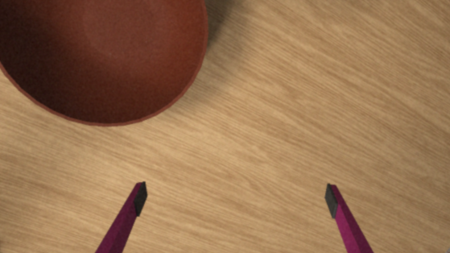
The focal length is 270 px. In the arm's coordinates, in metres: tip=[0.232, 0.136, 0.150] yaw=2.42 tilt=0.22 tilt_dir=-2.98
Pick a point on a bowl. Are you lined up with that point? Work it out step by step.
Bowl: at (93, 14)
Spot straight below the gripper: (216, 100)
Gap right in the image ≈ -0.118 m
Gap up in the image ≈ 0.090 m
Image right, in the arm's axes = (cos(yaw), sin(yaw)) = (cos(2.42), sin(2.42)) = (-0.751, 0.661)
Image up, in the arm's axes = (-sin(yaw), cos(yaw)) = (-0.661, -0.751)
Move = gap right × image right + gap up × image up = -0.118 × (-0.751, 0.661) + 0.090 × (-0.661, -0.751) = (0.029, -0.146) m
Target = tip + move = (0.232, 0.136) + (0.029, -0.146) = (0.261, -0.010) m
Distance to move = √(0.029² + (-0.146)²) = 0.149 m
Lined up (within 0.02 m)? 0.149 ≥ 0.02, so no
